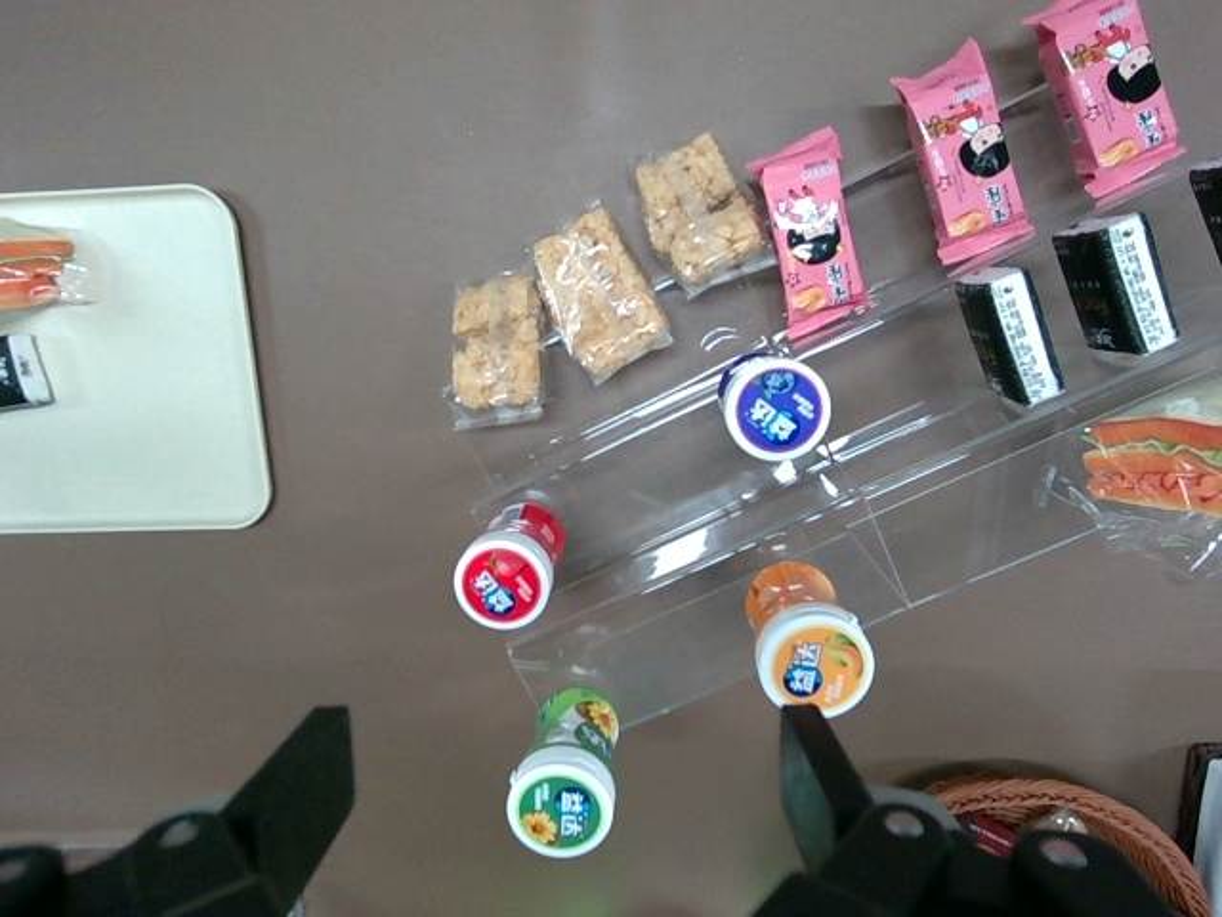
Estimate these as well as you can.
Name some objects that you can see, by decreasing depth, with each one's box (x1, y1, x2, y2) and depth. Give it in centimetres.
- white tray: [0, 185, 271, 533], 58.7 cm
- clear plastic tray: [472, 90, 1222, 724], 55.6 cm
- brown wicker basket: [928, 776, 1212, 917], 55.5 cm
- wrapped sandwich: [0, 218, 84, 311], 54.5 cm
- pink snack package: [748, 128, 867, 340], 46.8 cm
- pink snack package: [892, 38, 1033, 266], 45.7 cm
- pink snack package: [1023, 0, 1184, 199], 45.0 cm
- wrapped sandwich: [1083, 376, 1222, 516], 36.2 cm
- orange label bottle: [745, 562, 874, 716], 34.9 cm

